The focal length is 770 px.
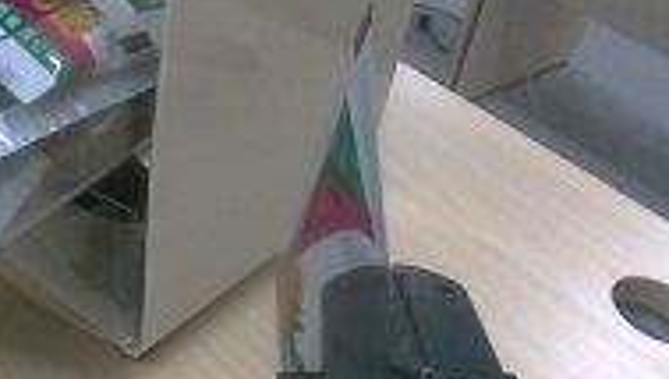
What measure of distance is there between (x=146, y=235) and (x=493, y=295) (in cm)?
19.3

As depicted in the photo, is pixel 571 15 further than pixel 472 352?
Yes

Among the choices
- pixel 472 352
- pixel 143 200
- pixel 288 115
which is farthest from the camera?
pixel 288 115

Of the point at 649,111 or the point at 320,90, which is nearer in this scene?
the point at 320,90

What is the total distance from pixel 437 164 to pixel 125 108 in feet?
0.889

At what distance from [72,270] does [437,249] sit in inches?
7.64

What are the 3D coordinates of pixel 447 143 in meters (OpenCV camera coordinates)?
(0.069, -0.027, 0.482)

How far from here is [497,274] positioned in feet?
1.273

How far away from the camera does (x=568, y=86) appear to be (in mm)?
2069

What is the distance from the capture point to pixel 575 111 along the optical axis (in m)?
1.972

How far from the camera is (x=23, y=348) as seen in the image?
290 millimetres

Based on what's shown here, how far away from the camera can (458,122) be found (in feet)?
1.654

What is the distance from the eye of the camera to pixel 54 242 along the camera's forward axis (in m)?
0.261

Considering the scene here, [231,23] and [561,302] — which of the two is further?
[561,302]

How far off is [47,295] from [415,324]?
0.211 meters

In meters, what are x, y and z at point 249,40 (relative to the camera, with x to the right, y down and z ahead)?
(-0.026, -0.045, 0.240)

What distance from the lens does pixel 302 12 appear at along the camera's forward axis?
0.259m

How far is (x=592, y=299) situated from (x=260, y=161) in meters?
0.200

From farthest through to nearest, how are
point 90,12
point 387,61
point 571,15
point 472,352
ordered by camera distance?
point 571,15 > point 387,61 > point 90,12 > point 472,352

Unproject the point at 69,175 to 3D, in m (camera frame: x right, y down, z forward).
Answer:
(-0.073, -0.004, 0.212)

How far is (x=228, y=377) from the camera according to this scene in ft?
0.984

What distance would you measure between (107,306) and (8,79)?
10.0 centimetres

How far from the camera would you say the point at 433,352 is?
3.48 inches
